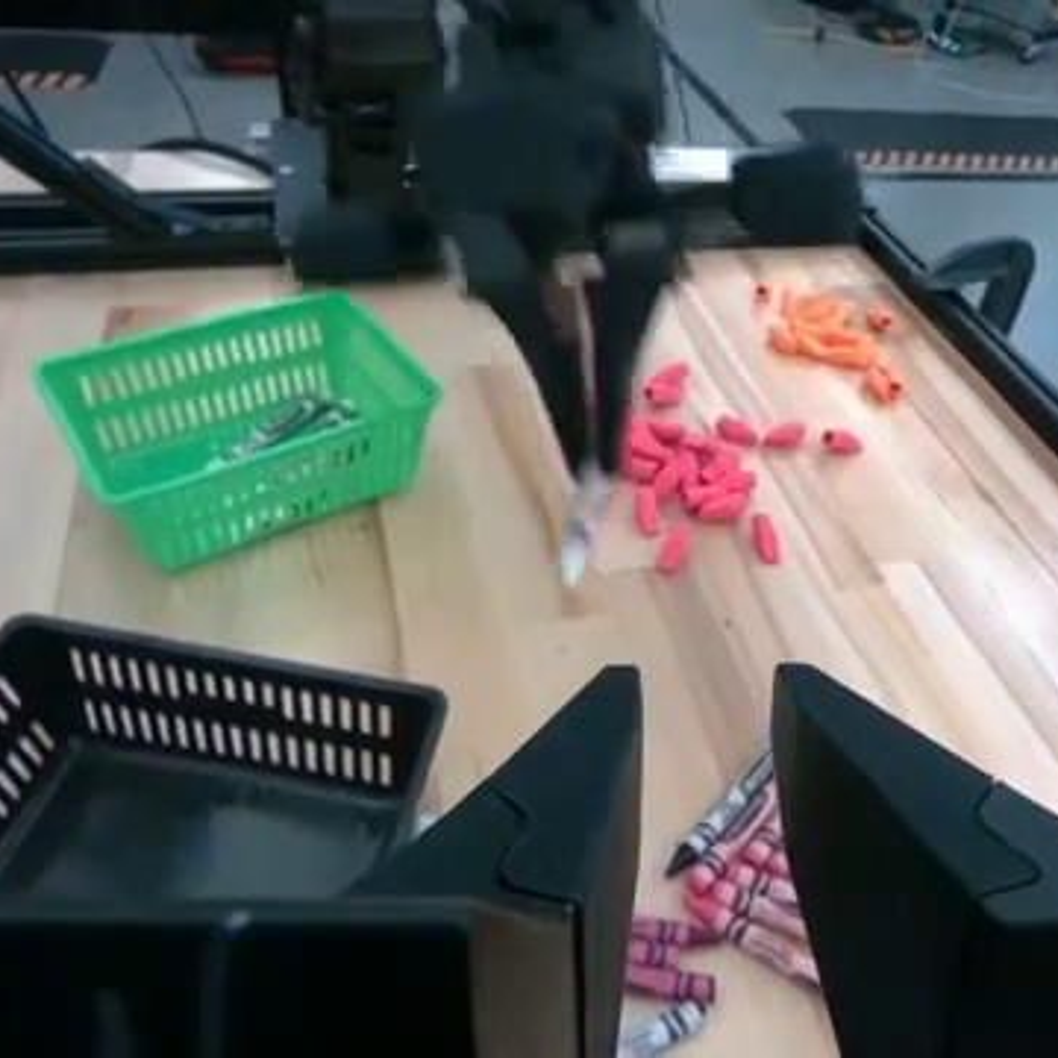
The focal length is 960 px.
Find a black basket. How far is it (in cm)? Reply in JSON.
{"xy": [124, 768], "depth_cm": 34.5}
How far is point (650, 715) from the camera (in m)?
0.391
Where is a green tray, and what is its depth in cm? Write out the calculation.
Pixel: (157, 398)
Edge pixels: (82, 475), (409, 358)
Apparent size = √((409 - 82)² + (475 - 358)²) = 347 px
Actual size ≈ 16.3 cm
Depth = focal length × actual size / apparent size = 960 × 16.3 / 347 = 45.1 cm
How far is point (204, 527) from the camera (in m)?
0.416
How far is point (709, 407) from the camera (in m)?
0.556
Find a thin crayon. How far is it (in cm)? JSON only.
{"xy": [721, 821], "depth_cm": 35.4}
